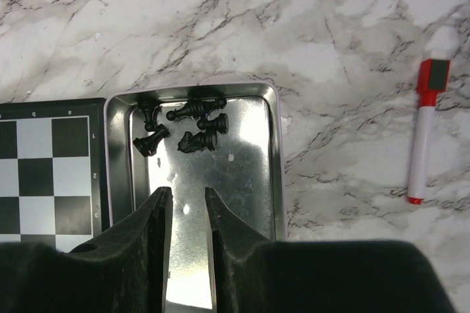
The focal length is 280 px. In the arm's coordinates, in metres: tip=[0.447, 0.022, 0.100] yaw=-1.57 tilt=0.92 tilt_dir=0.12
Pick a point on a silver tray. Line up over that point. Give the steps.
Silver tray: at (239, 169)
Spot straight below the gripper: (207, 185)
Gap right in the picture ~ 0.025 m
Gap up in the picture ~ 0.013 m
Picture right, in the arm's axes = (cos(yaw), sin(yaw)) = (cos(-1.57), sin(-1.57)) = (0.001, -1.000)
Picture up, in the arm's axes = (-sin(yaw), cos(yaw)) = (1.000, 0.001)
Move = gap right * picture right + gap up * picture up = 0.025 * (0.001, -1.000) + 0.013 * (1.000, 0.001) = (0.013, -0.025) m
Target = tip + move = (0.447, 0.022) + (0.013, -0.025) = (0.460, -0.003) m
Distance to move = sqrt(0.013**2 + (-0.025)**2) = 0.028 m
Lined up before the move (within 0.02 m)? 0.028 >= 0.02, so no
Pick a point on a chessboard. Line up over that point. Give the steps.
Chessboard: at (10, 156)
Spot straight below the gripper: (207, 185)
Gap right in the picture ~ -0.163 m
Gap up in the picture ~ 0.025 m
Picture right, in the arm's axes = (cos(yaw), sin(yaw)) = (cos(-1.57), sin(-1.57)) = (0.001, -1.000)
Picture up, in the arm's axes = (-sin(yaw), cos(yaw)) = (1.000, 0.001)
Move = gap right * picture right + gap up * picture up = -0.163 * (0.001, -1.000) + 0.025 * (1.000, 0.001) = (0.025, 0.163) m
Target = tip + move = (0.447, 0.022) + (0.025, 0.163) = (0.472, 0.185) m
Distance to move = sqrt(0.025**2 + 0.163**2) = 0.165 m
Lined up before the move (within 0.02 m)? 0.165 >= 0.02, so no
